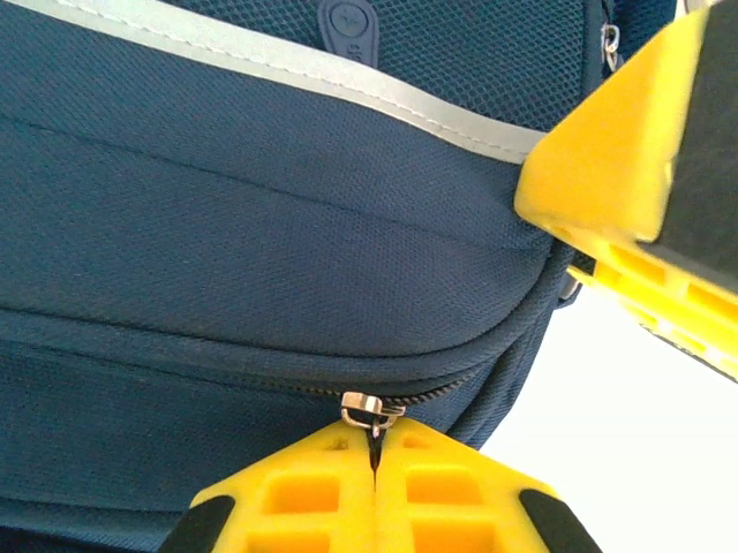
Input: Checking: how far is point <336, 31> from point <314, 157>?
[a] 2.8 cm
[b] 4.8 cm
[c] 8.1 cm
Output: a
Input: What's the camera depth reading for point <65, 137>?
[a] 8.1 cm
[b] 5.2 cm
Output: a
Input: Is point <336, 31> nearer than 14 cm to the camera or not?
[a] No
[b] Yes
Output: b
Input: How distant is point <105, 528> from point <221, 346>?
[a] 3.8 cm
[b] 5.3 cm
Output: b
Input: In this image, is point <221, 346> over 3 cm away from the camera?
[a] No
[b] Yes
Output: b
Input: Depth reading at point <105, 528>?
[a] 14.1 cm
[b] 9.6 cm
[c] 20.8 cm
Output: b
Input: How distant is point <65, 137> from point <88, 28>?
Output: 2.1 cm.
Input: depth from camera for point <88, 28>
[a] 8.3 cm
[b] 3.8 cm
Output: a
